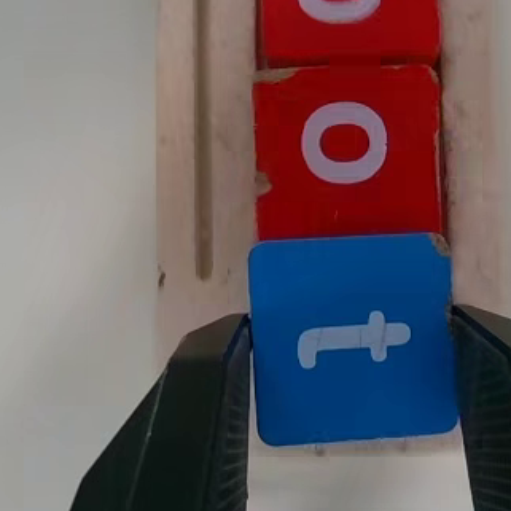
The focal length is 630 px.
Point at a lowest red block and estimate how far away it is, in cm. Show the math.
Pixel: (346, 134)
Endpoints: (256, 154), (436, 149)
Apparent span = √((436 − 256)² + (154 − 149)²) = 180 px
Actual span ≈ 3.1 cm
Distance from the camera = focal length × actual span / apparent span = 630 × 3.1 / 180 = 10.8 cm
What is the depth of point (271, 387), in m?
0.096
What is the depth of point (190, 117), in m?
0.121
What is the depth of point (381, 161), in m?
0.106
